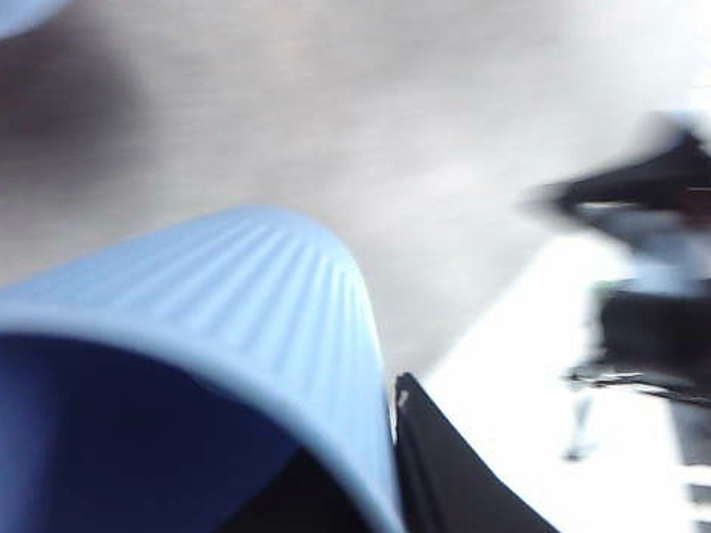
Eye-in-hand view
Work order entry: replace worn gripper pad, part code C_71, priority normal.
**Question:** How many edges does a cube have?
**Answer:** A cube has twelve edges.

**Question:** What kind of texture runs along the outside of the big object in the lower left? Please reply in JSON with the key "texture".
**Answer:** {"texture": "parallel raised ridges"}

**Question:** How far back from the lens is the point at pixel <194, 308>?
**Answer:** 9.5 cm

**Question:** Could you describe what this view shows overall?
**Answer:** A light blue, hollow object with a ribbed outside fills the lower left, with a dark piece beside it at the bottom. Behind it is a blurry greyish surface, and to the right there is a very bright white area with some dark, out-of-focus shapes.

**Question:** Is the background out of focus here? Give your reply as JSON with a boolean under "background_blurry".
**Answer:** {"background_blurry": true}

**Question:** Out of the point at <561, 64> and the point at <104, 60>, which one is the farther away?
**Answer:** the point at <561, 64>

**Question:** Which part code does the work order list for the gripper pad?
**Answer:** C_71

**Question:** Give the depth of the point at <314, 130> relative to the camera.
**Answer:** 31.6 cm

